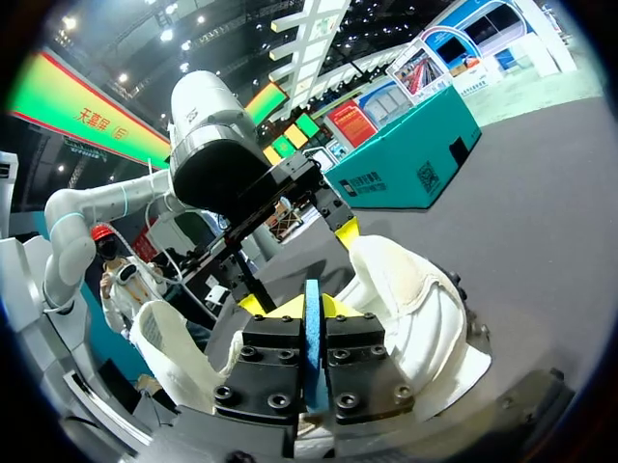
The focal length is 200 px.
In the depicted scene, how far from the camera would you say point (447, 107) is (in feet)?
1.005

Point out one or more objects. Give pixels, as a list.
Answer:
- insole [311, 319]

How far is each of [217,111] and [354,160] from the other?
0.291m

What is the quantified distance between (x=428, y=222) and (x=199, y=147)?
299mm

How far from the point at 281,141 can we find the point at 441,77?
6.187 meters

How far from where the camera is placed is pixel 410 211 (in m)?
0.341

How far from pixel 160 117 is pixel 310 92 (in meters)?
5.751

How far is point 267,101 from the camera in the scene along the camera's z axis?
6.334 meters

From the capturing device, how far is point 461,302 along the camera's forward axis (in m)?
0.078

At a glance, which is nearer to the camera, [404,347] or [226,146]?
[404,347]

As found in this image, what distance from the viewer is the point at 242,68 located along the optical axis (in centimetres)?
492.6

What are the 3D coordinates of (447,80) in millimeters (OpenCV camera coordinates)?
(3887, -4108, 3894)

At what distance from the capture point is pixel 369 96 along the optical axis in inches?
257.41

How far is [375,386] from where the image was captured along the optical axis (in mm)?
49

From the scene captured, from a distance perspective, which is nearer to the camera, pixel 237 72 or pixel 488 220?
pixel 488 220

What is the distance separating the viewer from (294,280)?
0.483 metres

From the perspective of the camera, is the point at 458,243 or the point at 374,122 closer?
the point at 458,243

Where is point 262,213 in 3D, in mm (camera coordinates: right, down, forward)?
(-48, -8, 187)
